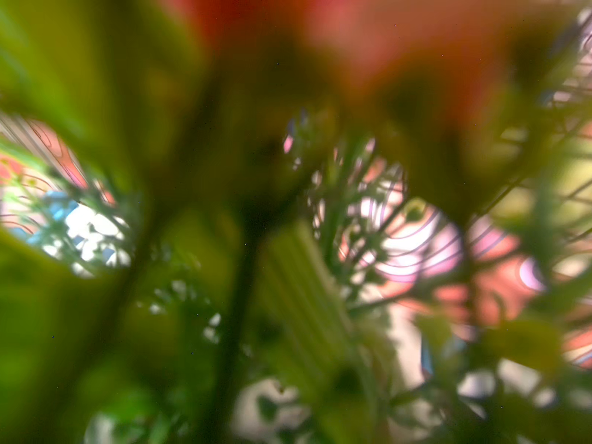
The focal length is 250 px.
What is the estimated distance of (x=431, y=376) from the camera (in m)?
0.28

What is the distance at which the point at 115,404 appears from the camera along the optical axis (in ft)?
0.22

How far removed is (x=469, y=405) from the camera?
0.26 metres

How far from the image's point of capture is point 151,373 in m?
0.09

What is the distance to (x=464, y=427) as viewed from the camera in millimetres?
67

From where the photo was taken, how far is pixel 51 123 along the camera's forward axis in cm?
12.8

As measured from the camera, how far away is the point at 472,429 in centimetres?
6.7

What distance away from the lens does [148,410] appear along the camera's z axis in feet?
0.28

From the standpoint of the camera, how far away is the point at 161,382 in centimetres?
9.0
